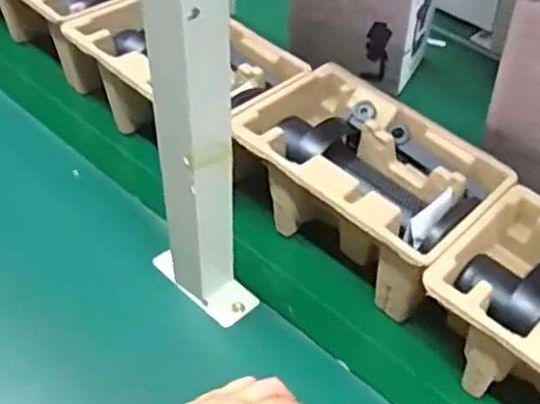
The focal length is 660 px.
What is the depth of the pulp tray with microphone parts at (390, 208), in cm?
61.7
